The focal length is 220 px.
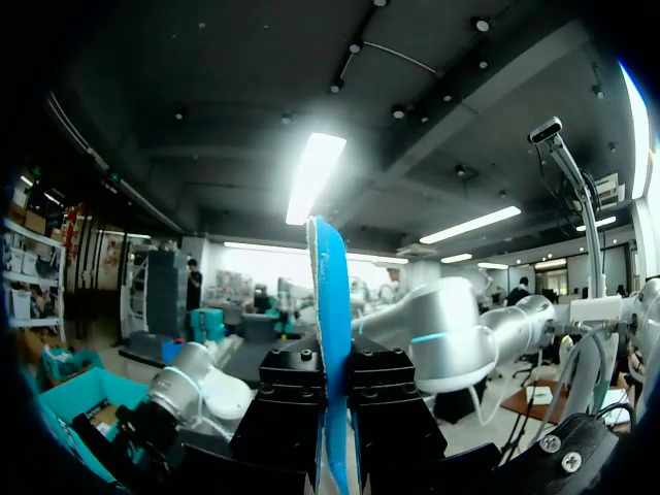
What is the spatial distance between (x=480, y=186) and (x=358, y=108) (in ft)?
7.79

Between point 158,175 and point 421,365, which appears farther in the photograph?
point 158,175

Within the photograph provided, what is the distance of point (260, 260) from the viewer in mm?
5395

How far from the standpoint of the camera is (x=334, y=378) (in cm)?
8.2

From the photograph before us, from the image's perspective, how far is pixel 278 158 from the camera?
2848 mm

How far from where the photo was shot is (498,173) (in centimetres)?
245.2

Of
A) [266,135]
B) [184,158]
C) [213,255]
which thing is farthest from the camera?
[213,255]

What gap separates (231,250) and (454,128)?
549.6 cm

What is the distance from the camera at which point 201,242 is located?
506.1 cm

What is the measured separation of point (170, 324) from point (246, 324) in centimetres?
82.7

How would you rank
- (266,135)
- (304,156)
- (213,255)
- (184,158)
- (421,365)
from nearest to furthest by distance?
(421,365), (304,156), (266,135), (184,158), (213,255)

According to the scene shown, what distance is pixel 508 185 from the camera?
2627 mm

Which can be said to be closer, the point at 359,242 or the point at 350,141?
the point at 350,141

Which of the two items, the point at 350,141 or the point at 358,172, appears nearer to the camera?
the point at 350,141

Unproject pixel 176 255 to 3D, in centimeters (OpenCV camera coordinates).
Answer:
(-136.9, 1.3, 150.8)

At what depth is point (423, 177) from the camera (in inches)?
115.99

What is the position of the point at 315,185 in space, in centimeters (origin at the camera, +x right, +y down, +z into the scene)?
(-25.3, -80.8, 248.0)

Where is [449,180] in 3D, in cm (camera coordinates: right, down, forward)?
(179.4, -115.8, 301.4)

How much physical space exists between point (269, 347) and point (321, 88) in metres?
2.60

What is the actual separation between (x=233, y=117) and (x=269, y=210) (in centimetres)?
267.4

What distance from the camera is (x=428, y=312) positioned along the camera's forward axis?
293 mm

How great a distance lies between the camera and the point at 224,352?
4.870 feet

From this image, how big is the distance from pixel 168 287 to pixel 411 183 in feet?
10.49
